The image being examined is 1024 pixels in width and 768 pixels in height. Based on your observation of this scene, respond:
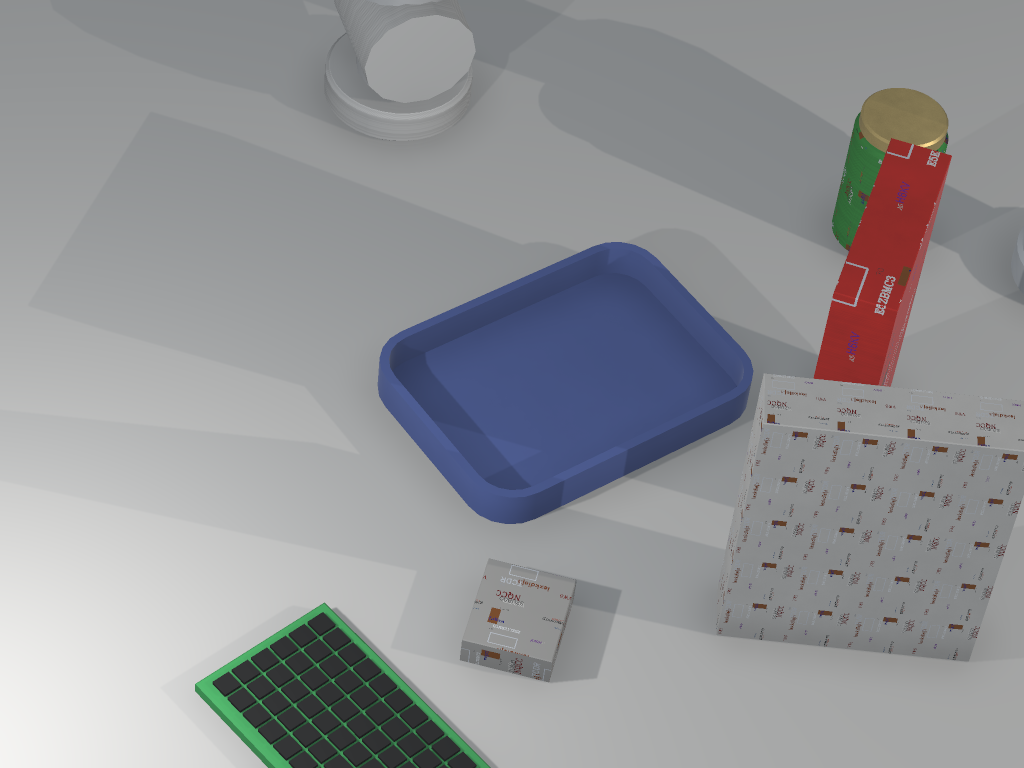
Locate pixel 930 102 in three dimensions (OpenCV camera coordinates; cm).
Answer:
(37.1, -25.0, 263.6)

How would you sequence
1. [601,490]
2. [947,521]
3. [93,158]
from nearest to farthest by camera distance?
[947,521] → [601,490] → [93,158]

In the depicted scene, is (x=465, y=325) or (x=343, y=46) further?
(x=343, y=46)

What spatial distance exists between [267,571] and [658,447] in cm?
35.2

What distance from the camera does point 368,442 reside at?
251.4cm

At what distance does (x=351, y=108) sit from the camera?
2.745 meters

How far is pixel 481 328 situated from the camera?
2.608 metres

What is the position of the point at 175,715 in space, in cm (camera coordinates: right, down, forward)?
(-26.2, 25.8, 231.3)

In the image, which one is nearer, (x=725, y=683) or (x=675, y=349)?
(x=725, y=683)

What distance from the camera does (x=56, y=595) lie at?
7.810 ft

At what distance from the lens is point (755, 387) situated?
2592 mm

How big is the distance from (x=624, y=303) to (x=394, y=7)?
1.111 feet

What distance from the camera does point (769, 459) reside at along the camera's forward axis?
2242mm

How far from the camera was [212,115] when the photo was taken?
276.4 cm

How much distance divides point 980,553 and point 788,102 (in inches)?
26.56

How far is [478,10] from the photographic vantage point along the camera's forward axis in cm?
289.3

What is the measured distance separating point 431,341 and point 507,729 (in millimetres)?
401
